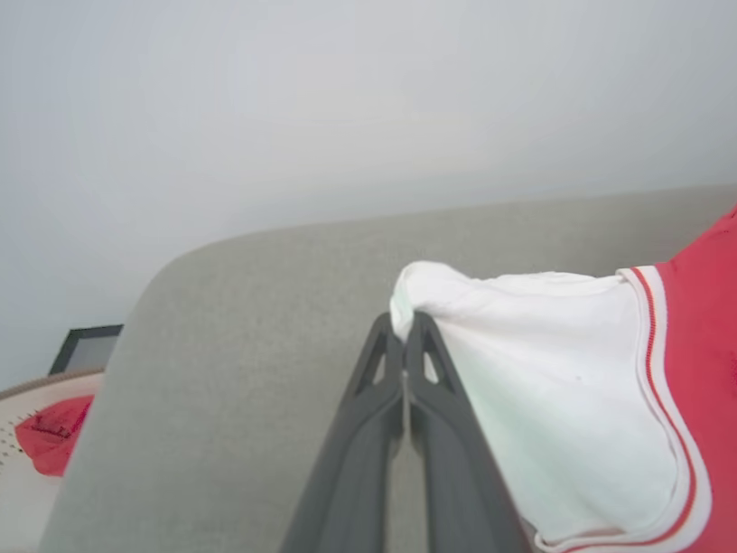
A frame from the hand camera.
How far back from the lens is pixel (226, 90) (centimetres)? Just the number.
53.2
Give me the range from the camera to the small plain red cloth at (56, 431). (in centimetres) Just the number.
65.6
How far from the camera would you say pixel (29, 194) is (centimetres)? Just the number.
65.4
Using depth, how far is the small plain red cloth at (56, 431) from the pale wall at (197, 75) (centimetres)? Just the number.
53.1
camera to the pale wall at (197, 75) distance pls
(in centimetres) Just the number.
51.9
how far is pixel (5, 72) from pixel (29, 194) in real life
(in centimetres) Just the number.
18.8
